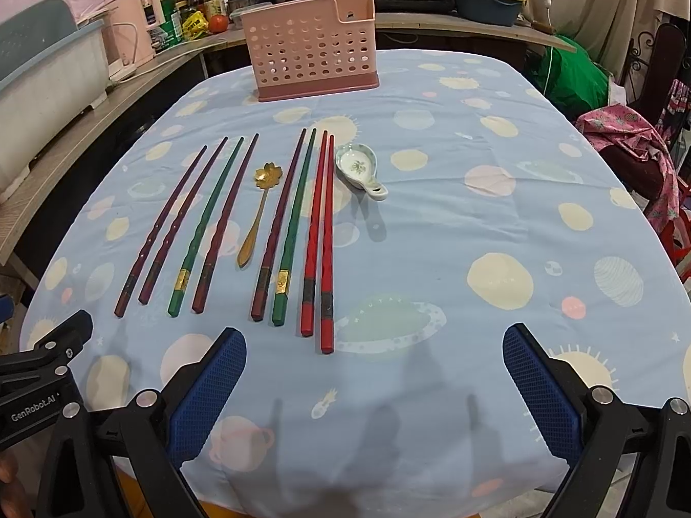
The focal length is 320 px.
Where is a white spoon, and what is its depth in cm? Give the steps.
Location: (359, 167)
Edges: (341, 180), (376, 167)
Apparent span = √((376 − 341)² + (180 − 167)²) = 37 px
Actual span ≈ 3.5 cm
Distance from the camera = focal length × actual span ÷ apparent span = 320 × 3.5 ÷ 37 = 30.3 cm
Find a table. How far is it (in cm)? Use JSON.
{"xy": [477, 308], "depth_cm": 19.3}
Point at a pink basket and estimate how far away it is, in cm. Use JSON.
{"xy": [316, 47], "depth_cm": 37.2}
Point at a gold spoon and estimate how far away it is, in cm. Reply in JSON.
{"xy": [259, 211], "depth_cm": 26.2}
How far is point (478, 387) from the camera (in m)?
0.159
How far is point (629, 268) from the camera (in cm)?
20.1
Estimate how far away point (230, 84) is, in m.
0.512
